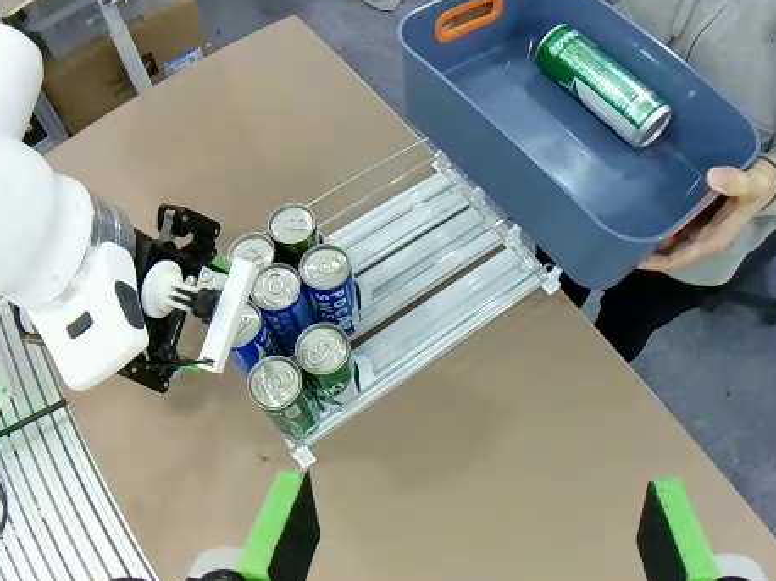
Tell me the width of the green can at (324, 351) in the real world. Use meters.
I'd put it at 0.047 meters.

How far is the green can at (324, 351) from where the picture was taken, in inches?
21.9 inches or so.

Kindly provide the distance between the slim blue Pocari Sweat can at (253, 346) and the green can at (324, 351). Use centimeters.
approx 7.6 centimeters

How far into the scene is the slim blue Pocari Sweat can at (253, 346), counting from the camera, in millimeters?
567 millimeters, roughly.

